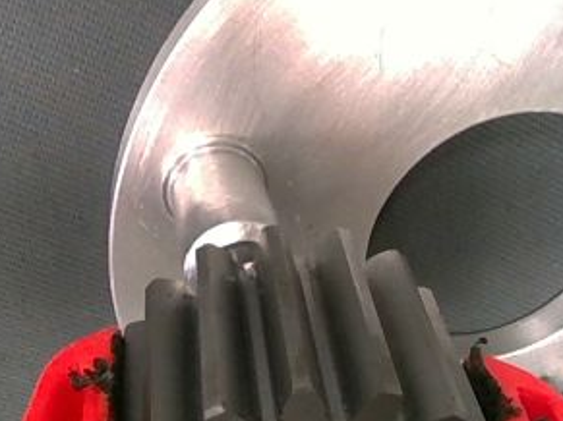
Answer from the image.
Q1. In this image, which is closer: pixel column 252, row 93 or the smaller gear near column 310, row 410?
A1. The smaller gear near column 310, row 410

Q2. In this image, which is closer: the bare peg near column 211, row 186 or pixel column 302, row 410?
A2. Pixel column 302, row 410

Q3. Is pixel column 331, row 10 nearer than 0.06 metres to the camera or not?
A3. No

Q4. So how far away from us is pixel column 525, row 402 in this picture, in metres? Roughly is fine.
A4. 0.08 metres

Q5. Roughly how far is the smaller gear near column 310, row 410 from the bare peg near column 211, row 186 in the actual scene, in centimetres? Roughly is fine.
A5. 5 centimetres

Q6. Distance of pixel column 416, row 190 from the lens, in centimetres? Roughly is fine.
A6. 14 centimetres

